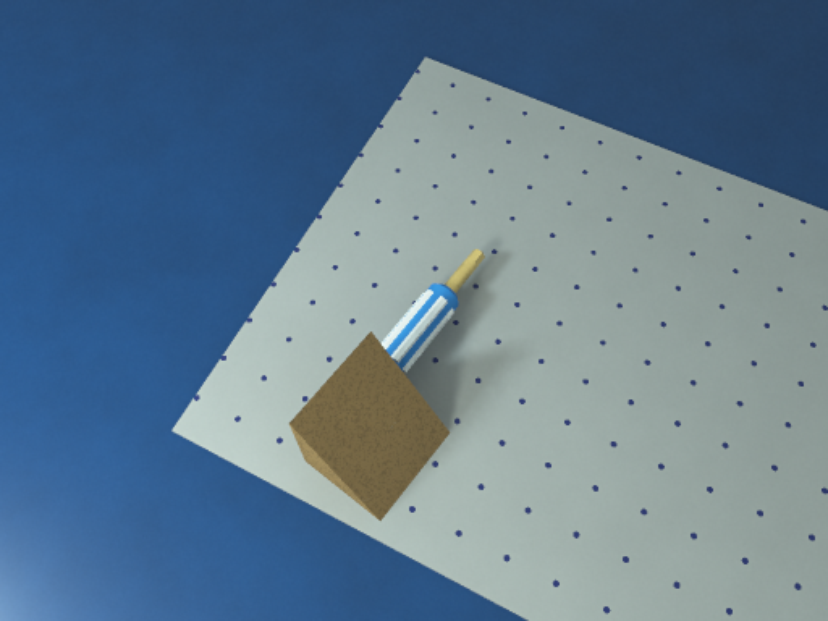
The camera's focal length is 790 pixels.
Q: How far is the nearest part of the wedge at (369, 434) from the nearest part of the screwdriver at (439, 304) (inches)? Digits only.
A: 0.2
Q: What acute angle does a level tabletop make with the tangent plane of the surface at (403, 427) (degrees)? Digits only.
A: 50
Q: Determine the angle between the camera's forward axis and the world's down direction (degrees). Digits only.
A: 27
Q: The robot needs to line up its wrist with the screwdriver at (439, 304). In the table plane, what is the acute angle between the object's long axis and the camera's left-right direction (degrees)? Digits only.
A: 53
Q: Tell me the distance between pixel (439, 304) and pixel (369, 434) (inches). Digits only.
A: 4.0
